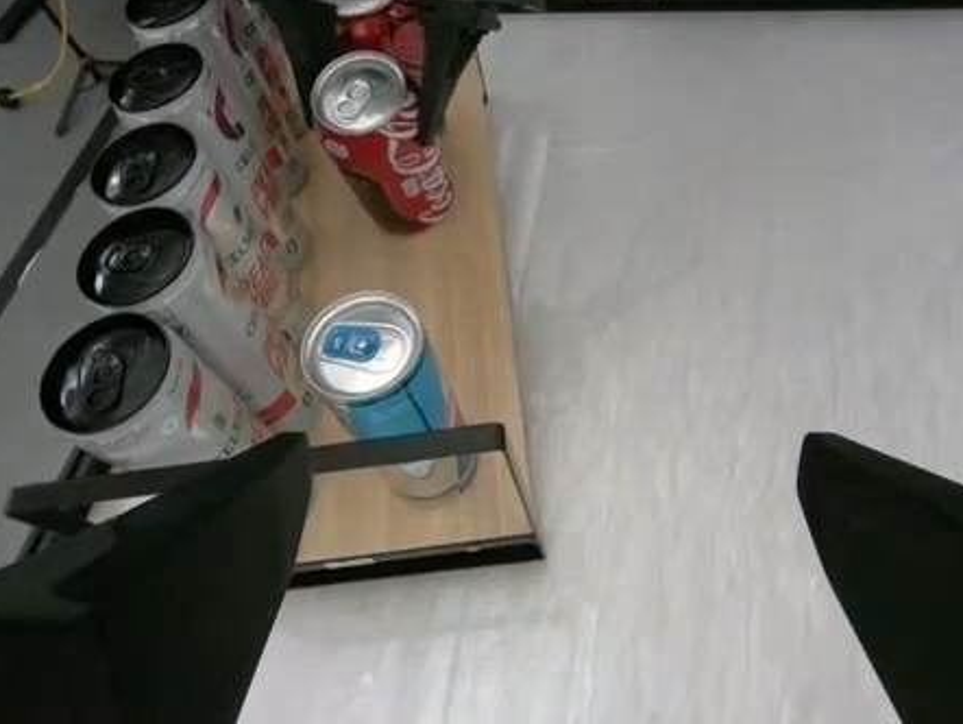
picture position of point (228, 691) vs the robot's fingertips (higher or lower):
lower
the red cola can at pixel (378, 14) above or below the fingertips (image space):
above
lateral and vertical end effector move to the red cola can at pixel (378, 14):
left by 72 millimeters and up by 93 millimeters
